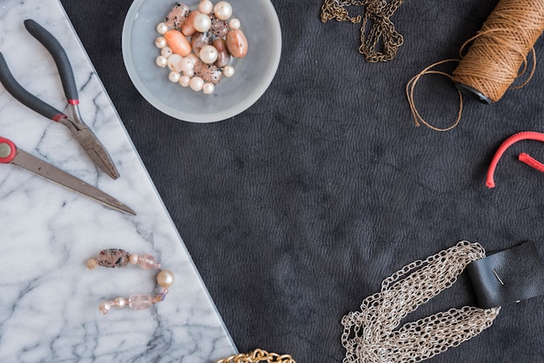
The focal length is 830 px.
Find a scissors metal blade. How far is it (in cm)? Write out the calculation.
Location: (67, 180)
Opposite edges: (15, 155), (135, 214)
Size in the image = sqrt((135 - 15)**2 + (214 - 155)**2) = 134 px
True size ~ 9.0 cm
Distance from the camera = focal length * true size / size in the image = 830 * 9.0 / 134 = 55.7 cm
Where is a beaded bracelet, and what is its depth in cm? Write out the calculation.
Location: (134, 260)
Opposite edges: (91, 258), (165, 295)
Size in the image = sqrt((165 - 91)**2 + (295 - 258)**2) = 83 px
True size ~ 5.6 cm
Distance from the camera = focal length * true size / size in the image = 830 * 5.6 / 83 = 56.0 cm
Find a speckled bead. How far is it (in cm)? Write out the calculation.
Location: (113, 258)
Opposite edges: (96, 259), (128, 257)
Size in the image = sqrt((128 - 96)**2 + (259 - 257)**2) = 32 px
True size ~ 2.1 cm
Distance from the camera = focal length * true size / size in the image = 830 * 2.1 / 32 = 54.5 cm
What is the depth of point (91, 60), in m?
0.58
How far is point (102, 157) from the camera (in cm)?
56.0
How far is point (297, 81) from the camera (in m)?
0.59
